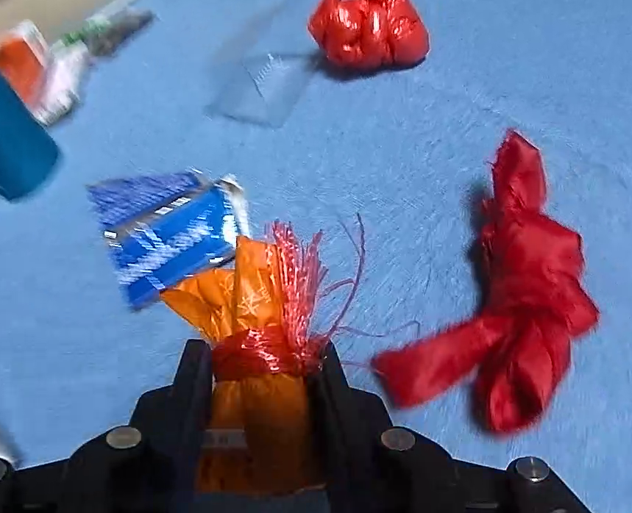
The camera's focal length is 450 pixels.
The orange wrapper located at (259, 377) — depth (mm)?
112mm, roughly.
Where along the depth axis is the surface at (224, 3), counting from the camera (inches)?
About 16.2in from the camera.
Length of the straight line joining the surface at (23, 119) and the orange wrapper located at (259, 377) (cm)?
It comes to 29.7cm.
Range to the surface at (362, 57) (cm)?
Roughly 27.3cm.
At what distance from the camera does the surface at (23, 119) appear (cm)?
The depth is 27.9cm.
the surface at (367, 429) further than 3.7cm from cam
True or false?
True
